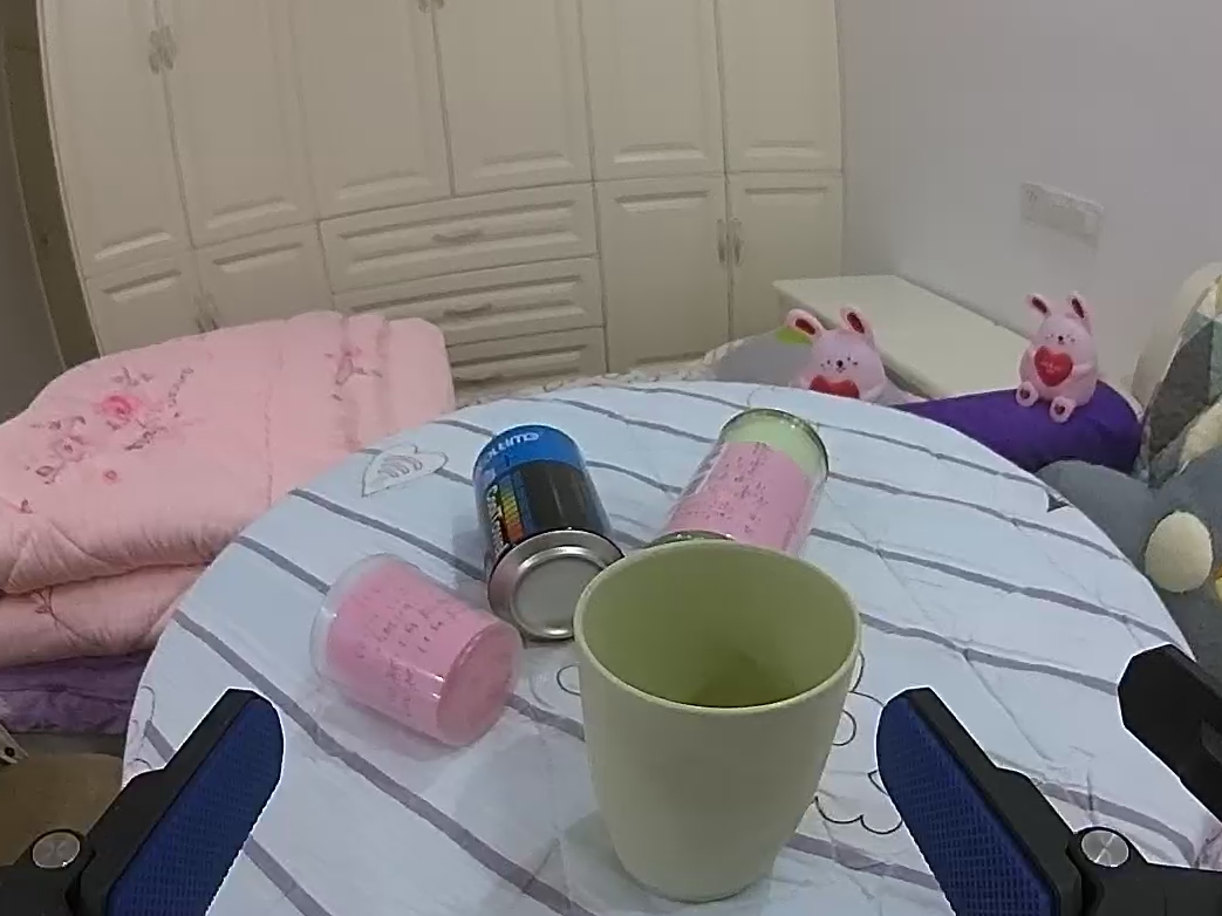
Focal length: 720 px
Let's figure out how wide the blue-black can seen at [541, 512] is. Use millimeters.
58 millimeters
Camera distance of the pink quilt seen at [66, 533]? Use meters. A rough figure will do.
0.77 meters
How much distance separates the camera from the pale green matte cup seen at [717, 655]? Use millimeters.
237 millimeters
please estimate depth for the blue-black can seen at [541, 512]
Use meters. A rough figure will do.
0.33 meters
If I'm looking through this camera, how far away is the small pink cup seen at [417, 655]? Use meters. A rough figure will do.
0.27 meters
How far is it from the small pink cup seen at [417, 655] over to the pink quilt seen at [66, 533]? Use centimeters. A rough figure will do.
78 centimeters
